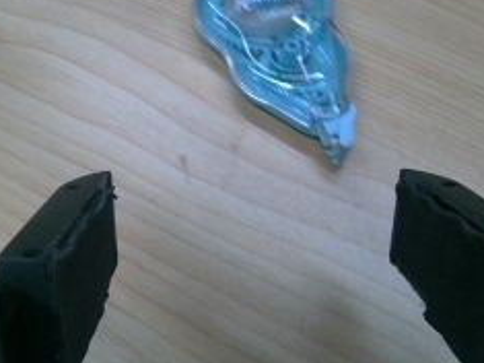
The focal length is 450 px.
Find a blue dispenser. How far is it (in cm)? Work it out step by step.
Position in the image: (279, 29)
Endpoints: (241, 89), (332, 25)
Size in the image = √((332 − 241)² + (89 − 25)²) = 111 px
True size ≈ 3.9 cm
Depth = focal length × true size ÷ size in the image = 450 × 3.9 ÷ 111 = 15.8 cm
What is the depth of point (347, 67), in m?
0.15
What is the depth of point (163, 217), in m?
0.14
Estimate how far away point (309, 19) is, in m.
0.15
